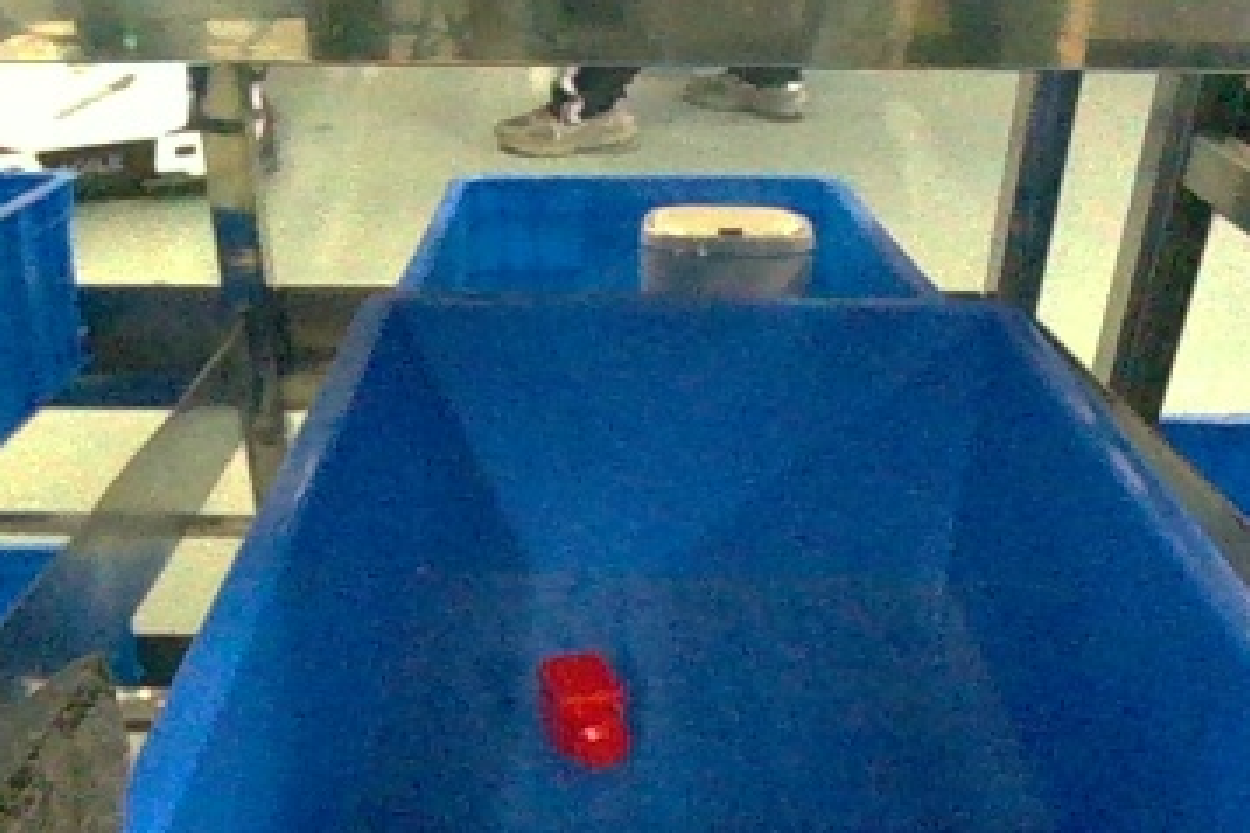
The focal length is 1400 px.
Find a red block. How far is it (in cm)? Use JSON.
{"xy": [579, 705], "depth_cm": 66.0}
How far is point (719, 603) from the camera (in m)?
0.791
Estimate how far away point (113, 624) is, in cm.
82.9
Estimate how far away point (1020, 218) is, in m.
1.123
